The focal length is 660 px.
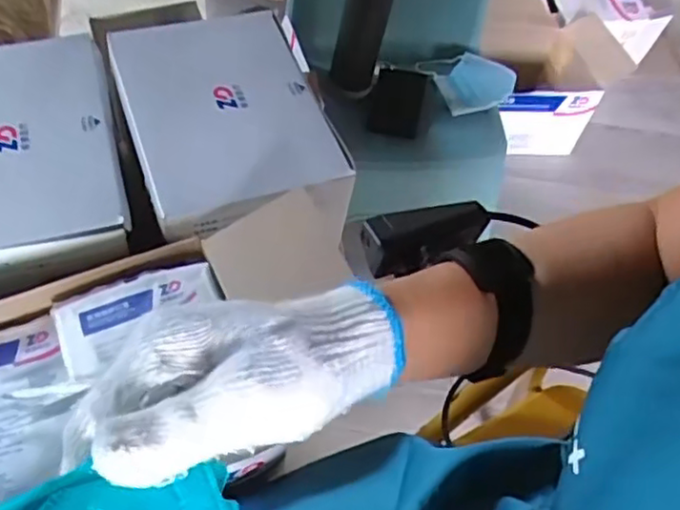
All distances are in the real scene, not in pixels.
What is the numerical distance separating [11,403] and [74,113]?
29.2cm

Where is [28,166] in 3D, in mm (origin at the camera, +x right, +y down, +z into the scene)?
(-296, -84, 614)

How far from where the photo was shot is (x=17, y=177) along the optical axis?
0.61m

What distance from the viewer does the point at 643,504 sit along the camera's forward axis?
0.25 metres

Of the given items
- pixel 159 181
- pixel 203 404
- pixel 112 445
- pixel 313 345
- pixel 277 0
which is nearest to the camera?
pixel 112 445

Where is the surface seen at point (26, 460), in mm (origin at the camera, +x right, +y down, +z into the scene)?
(-237, 156, 490)

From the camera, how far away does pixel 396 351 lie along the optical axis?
30.0cm

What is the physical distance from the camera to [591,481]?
277 millimetres

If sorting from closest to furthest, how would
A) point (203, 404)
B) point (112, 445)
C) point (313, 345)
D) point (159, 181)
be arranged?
1. point (112, 445)
2. point (203, 404)
3. point (313, 345)
4. point (159, 181)

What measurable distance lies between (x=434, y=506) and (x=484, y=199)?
72.7cm

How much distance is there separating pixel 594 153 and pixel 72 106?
4.122 feet

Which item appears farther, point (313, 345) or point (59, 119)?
point (59, 119)

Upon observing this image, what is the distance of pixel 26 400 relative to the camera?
19.85 inches

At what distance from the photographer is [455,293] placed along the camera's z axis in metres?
0.32

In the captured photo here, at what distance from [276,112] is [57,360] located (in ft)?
1.08

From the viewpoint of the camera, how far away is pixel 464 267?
1.105 ft

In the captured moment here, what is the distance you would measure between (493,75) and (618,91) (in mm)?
616

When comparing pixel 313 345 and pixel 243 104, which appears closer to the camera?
pixel 313 345

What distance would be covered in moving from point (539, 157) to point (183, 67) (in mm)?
1005

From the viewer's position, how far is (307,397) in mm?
261

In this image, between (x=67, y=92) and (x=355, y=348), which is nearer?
(x=355, y=348)

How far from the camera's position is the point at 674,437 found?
247 mm

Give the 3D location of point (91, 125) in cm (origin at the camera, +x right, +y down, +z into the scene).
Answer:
(-24.6, -12.8, 64.3)
